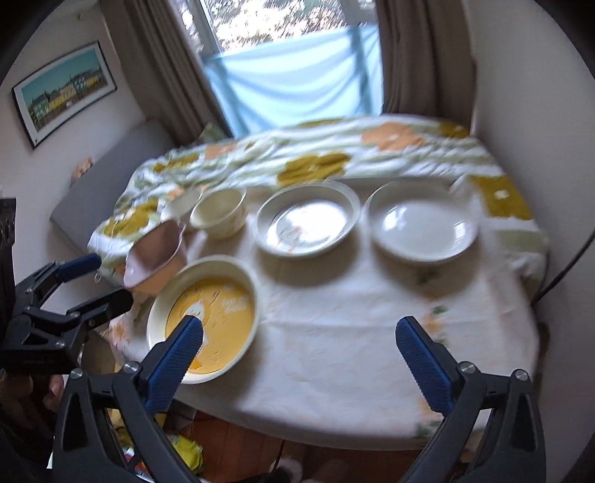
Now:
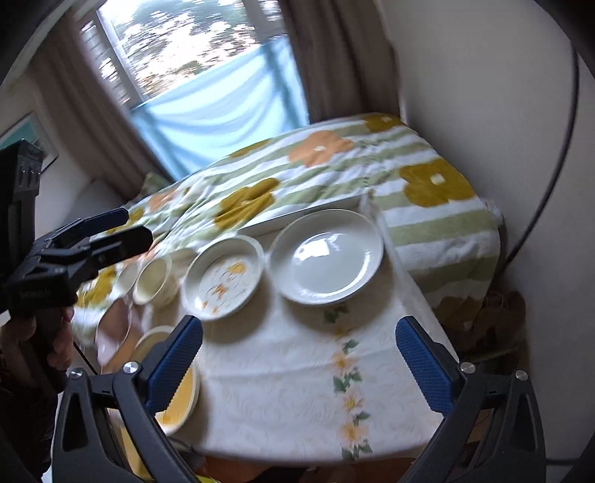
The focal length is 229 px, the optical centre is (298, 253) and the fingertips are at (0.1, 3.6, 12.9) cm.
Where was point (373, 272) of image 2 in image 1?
[467, 245]
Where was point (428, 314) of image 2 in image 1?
[515, 290]
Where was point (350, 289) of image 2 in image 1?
[444, 256]
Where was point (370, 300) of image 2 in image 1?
[460, 270]
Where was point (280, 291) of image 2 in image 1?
[375, 242]
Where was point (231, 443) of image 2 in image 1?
[281, 406]
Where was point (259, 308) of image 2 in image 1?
[344, 257]
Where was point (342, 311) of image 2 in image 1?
[434, 276]
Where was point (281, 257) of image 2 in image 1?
[375, 212]
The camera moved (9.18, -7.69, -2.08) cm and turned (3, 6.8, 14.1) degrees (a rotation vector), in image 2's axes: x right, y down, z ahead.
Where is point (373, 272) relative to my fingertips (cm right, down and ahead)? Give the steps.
In image 1: (467, 245)
Lens distortion: too large to triangulate
Estimated depth ~ 30.9 cm
Right of the camera ~ 10.5 cm
Down from the camera ~ 2.7 cm
From the fingertips = (right, down, depth) - fingertips = (10.5, 2.7, 30.9) - (0.1, 3.6, 12.9) = (10.4, -0.9, 18.0) cm
Would the fingertips close on that exact spot? no
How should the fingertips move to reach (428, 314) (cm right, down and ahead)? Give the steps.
In image 1: (515, 290)
Lens distortion: too large to triangulate
Estimated depth ~ 22.7 cm
Right of the camera ~ 15.0 cm
Down from the camera ~ 7.0 cm
From the fingertips = (right, down, depth) - fingertips = (15.0, 7.0, 22.7) - (0.1, 3.6, 12.9) = (14.9, 3.4, 9.8) cm
Would the fingertips close on that exact spot? no
